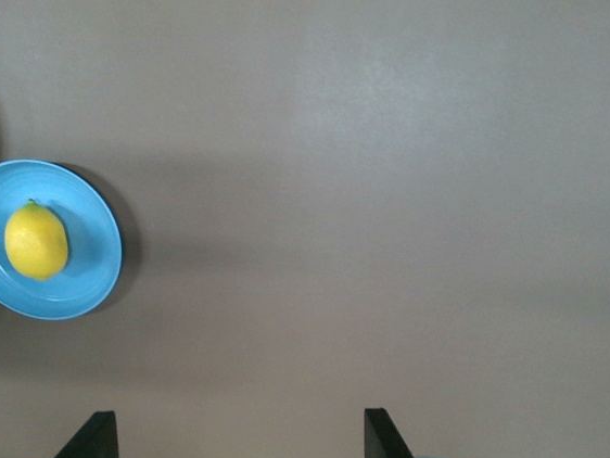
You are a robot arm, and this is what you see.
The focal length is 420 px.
Query: Would pushing the lemon toward the gripper mean moving it rightward in the camera's view?
A: yes
B: no
Result: A
Query: In the camera image, which side of the lemon, right or left, is the one nearer the gripper?
A: right
B: left
Result: A
Query: Which side of the image, right or left, is farther from the blue plate seen at <94, 262>?
A: right
B: left
Result: A
